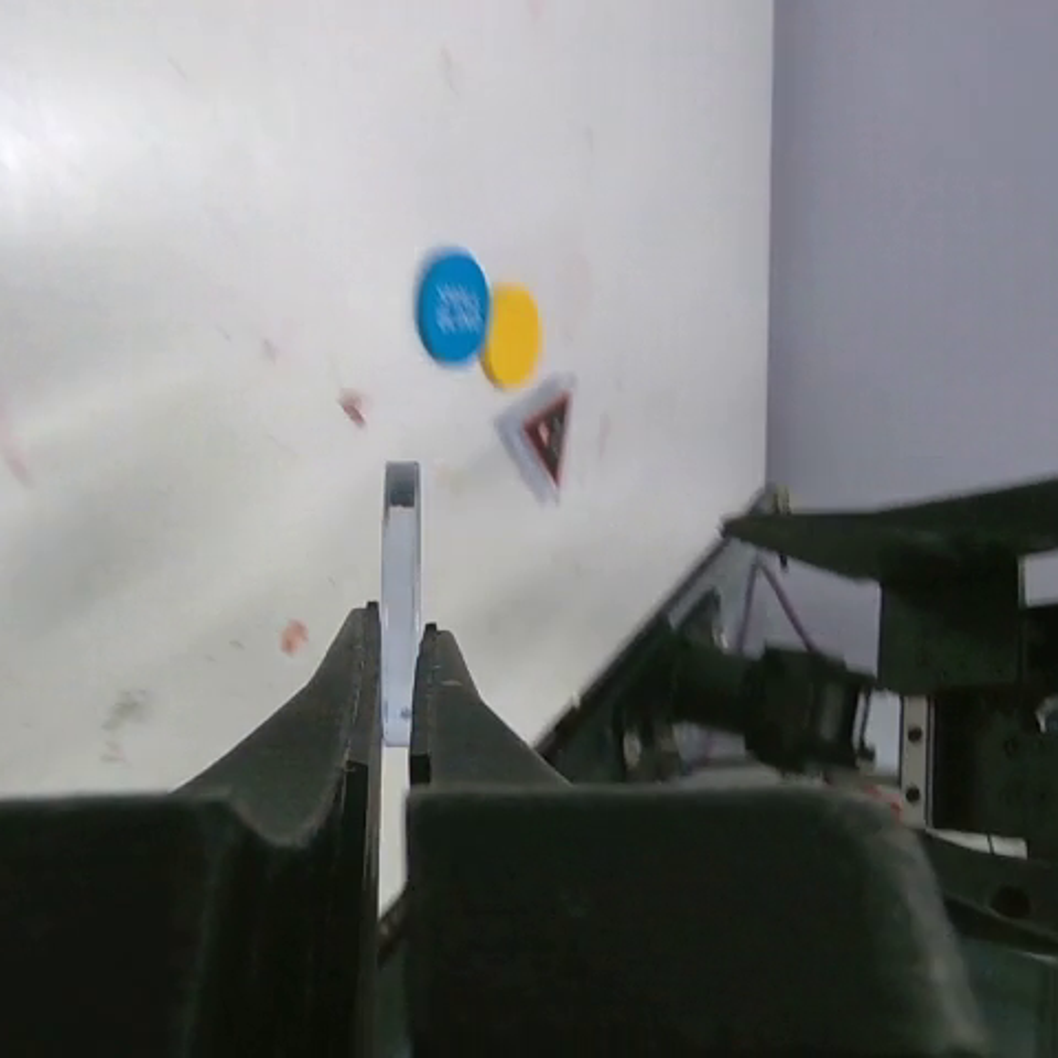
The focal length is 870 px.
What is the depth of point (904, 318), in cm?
75.8
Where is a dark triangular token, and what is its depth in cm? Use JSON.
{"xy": [545, 430], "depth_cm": 45.2}
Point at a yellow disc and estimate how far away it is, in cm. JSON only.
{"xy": [510, 353], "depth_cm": 42.5}
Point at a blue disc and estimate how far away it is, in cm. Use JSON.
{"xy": [452, 298], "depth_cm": 37.8}
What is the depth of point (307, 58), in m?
0.30
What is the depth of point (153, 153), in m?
0.25
